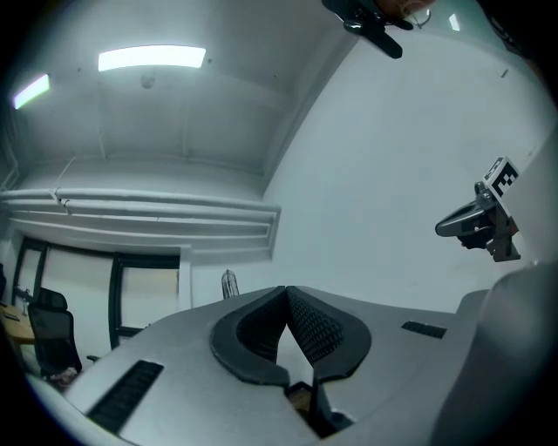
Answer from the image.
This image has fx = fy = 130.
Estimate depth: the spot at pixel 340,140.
about 76.1 cm
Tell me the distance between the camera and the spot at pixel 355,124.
about 65.1 cm
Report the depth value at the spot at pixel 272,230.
about 158.9 cm
